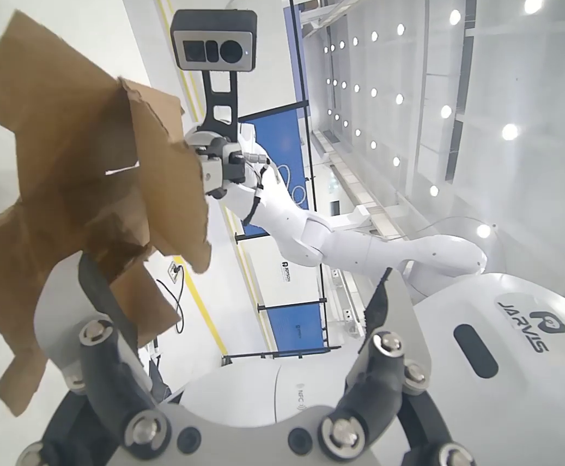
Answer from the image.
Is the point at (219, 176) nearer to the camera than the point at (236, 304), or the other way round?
The point at (219, 176).
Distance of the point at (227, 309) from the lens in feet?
9.0 ft.
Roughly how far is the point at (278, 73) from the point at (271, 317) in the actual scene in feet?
10.7 ft.
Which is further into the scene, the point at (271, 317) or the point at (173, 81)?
The point at (271, 317).
